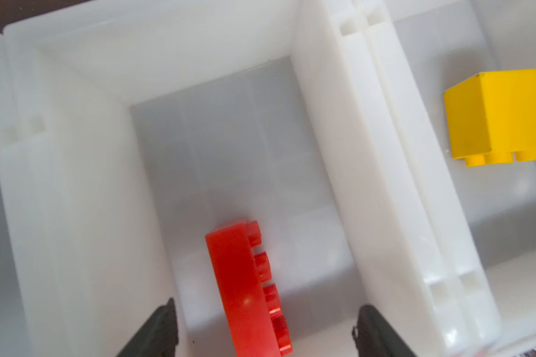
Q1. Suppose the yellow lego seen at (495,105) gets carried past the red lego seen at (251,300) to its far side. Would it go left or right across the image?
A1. left

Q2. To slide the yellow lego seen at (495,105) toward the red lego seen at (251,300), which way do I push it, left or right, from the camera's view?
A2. left

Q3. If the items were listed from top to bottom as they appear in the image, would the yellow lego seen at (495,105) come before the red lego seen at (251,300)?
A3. yes

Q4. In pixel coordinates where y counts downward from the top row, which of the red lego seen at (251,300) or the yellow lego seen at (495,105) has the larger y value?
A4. the red lego

